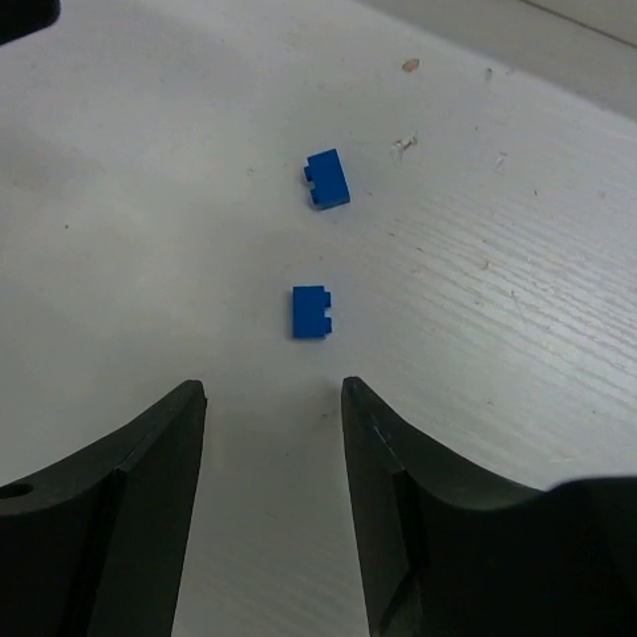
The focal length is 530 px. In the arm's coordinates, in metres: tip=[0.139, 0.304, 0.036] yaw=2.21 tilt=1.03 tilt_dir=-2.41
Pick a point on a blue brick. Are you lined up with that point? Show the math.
Blue brick: at (312, 299)
Spot straight below the gripper: (282, 391)
Gap right in the image ~ 0.011 m
Gap up in the image ~ 0.028 m
Image right, in the arm's axes = (cos(yaw), sin(yaw)) = (cos(2.21), sin(2.21)) = (-0.597, 0.803)
Image up, in the arm's axes = (-sin(yaw), cos(yaw)) = (-0.803, -0.597)
Move = gap right * image right + gap up * image up = 0.011 * (-0.597, 0.803) + 0.028 * (-0.803, -0.597) = (-0.029, -0.008) m
Goal = tip + move = (0.139, 0.304) + (-0.029, -0.008) = (0.110, 0.296) m
Distance to move = sqrt((-0.029)**2 + (-0.008)**2) = 0.030 m
Lined up (within 0.02 m)? 0.030 >= 0.02, so no
